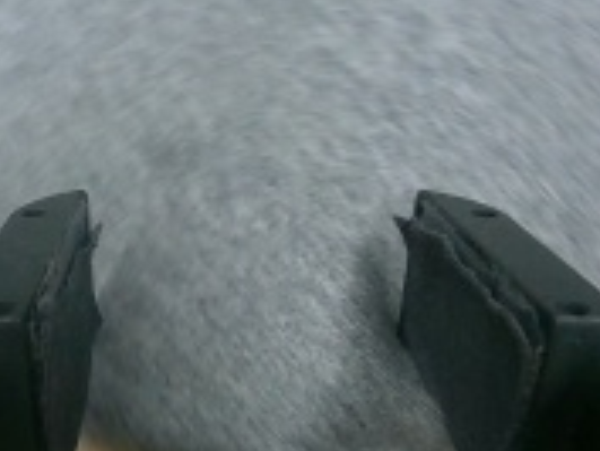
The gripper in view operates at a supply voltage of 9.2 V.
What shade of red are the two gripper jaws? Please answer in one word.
Black

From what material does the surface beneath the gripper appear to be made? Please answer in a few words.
Fabric or carpet

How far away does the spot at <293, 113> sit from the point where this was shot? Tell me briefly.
11 centimetres or so.

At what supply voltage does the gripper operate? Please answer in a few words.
9.2 V

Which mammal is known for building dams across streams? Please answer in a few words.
The beaver

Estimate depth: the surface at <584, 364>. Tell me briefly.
Roughly 7 centimetres from the viewpoint.

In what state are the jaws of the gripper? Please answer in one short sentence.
The jaws are open.

